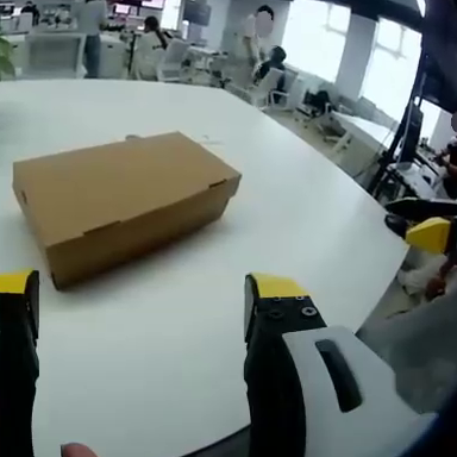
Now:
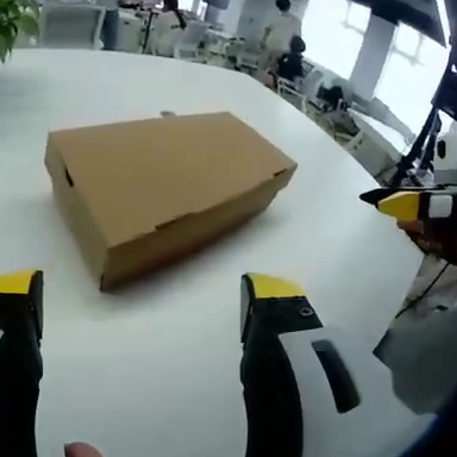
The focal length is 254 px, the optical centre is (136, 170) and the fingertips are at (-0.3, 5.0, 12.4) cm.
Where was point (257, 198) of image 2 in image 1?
[200, 206]
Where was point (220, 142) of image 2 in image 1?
[167, 160]
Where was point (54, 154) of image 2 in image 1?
[17, 179]
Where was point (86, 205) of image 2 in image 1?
[34, 218]
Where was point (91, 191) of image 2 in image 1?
[41, 207]
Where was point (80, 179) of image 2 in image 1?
[33, 198]
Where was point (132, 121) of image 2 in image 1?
[95, 147]
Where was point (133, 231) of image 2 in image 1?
[68, 236]
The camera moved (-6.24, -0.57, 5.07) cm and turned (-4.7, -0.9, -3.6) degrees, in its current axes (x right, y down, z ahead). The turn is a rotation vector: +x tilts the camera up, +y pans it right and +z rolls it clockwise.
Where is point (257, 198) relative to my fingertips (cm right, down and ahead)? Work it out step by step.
Same point in image 1: (200, 206)
Lens distortion: too large to triangulate
Depth by eye ≈ 28.7 cm
Right of the camera ≈ 15.1 cm
Down from the camera ≈ 3.4 cm
From the fingertips = (right, down, depth) - fingertips = (15.1, 3.4, 28.7) - (-0.3, 5.0, 12.4) = (15.4, -1.6, 16.3) cm
Between the fingers? no
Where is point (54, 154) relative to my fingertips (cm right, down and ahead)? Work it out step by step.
Same point in image 1: (17, 179)
Lens distortion: too large to triangulate
Depth by eye ≈ 25.1 cm
Right of the camera ≈ -8.4 cm
Down from the camera ≈ -1.7 cm
From the fingertips = (right, down, depth) - fingertips = (-8.4, -1.7, 25.1) - (-0.3, 5.0, 12.4) = (-8.1, -6.7, 12.7) cm
Between the fingers? no
